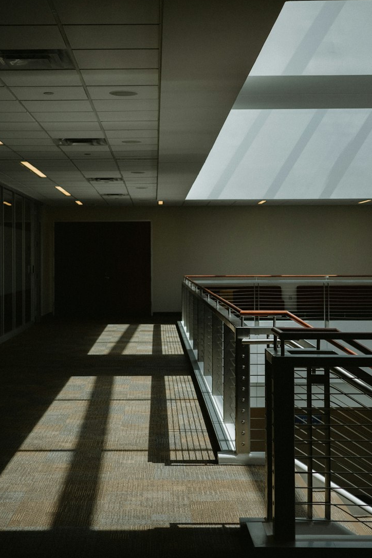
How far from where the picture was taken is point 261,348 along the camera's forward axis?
8764 millimetres

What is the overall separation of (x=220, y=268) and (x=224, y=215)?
1.32m

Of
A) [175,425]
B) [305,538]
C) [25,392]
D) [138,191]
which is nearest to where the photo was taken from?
[305,538]

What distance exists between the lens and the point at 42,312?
1577 centimetres

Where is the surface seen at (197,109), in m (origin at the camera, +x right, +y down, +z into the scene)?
(0.10, -1.49, 5.51)

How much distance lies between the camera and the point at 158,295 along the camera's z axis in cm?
1594

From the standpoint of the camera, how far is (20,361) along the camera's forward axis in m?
8.78

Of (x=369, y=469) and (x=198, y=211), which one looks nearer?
(x=369, y=469)

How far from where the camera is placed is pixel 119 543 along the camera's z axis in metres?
2.90

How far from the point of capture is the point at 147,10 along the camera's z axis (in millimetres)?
3338

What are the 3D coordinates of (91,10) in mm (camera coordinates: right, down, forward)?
(-502, -1422, 3308)

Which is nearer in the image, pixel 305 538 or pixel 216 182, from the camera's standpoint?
pixel 305 538

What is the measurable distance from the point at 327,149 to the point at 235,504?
402 inches

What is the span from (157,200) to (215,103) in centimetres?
874

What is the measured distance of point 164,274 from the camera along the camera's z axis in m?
15.9

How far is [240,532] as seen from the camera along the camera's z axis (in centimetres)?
288

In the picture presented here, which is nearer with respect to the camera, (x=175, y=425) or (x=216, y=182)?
(x=175, y=425)

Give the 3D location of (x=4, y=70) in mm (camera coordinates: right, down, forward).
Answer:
(-1237, -1417, 4299)

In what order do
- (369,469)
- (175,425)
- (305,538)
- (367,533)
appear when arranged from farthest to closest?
(369,469) → (175,425) → (367,533) → (305,538)

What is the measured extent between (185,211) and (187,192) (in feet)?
11.5

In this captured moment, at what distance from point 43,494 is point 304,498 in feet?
4.81

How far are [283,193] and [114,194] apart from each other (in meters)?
3.66

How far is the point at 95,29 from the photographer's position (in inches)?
141
